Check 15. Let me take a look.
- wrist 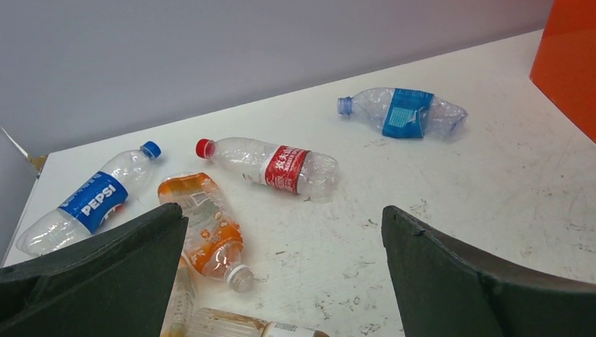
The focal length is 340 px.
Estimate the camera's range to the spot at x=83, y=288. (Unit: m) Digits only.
0.077
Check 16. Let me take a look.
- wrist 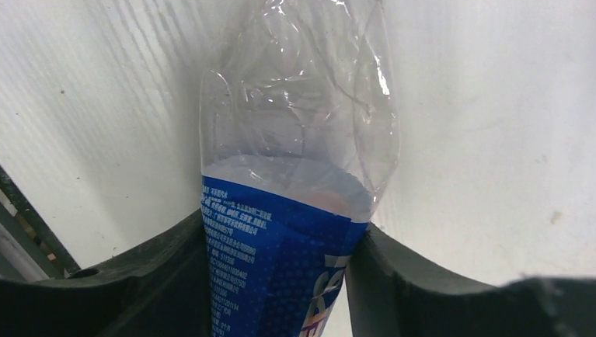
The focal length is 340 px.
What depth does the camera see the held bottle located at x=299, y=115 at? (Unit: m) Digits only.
0.138
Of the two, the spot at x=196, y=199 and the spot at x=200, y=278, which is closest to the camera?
spot at x=200, y=278
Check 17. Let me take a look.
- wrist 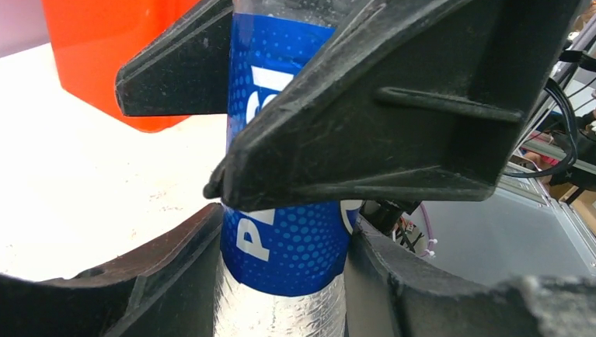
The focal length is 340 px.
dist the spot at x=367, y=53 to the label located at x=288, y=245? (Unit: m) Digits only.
0.058
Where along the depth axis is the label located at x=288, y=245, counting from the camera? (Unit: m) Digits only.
0.098
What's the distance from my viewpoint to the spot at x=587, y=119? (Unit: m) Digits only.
1.230
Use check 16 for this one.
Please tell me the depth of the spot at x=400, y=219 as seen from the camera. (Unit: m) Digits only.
0.172
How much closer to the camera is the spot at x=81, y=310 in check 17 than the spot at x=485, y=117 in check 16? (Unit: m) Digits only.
0.104
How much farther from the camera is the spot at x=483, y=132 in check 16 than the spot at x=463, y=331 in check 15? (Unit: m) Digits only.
0.078
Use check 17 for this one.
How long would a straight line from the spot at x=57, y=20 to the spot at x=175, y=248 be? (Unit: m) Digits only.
0.628
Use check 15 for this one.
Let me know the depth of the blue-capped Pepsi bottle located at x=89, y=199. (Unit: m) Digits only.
0.467
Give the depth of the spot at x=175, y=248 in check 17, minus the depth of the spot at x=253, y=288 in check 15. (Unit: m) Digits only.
-0.311
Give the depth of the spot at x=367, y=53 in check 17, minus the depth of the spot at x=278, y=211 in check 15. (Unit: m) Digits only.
-0.413
